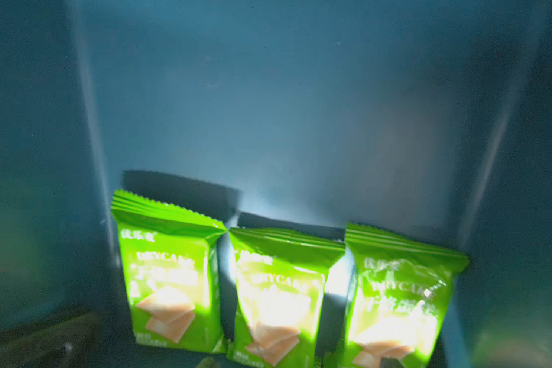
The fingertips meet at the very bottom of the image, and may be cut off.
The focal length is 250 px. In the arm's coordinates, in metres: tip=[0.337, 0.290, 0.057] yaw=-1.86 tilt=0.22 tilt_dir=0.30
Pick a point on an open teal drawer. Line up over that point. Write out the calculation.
Open teal drawer: pixel (297, 99)
Spot straight below the gripper: (318, 326)
Error right in the image ~ -0.011 m
Error up in the image ~ 0.089 m
Image right, in the arm's axes = (cos(yaw), sin(yaw)) = (cos(-1.86), sin(-1.86)) = (-0.285, -0.958)
Image up, in the arm's axes = (-sin(yaw), cos(yaw)) = (0.958, -0.285)
Move = error right * image right + error up * image up = -0.011 * (-0.285, -0.958) + 0.089 * (0.958, -0.285) = (0.088, -0.015) m
Target = tip + move = (0.337, 0.290) + (0.088, -0.015) = (0.425, 0.275) m
Length of the move = sqrt(0.088**2 + (-0.015)**2) = 0.089 m
Lined up already (within 0.02 m)? 0.089 >= 0.02, so no
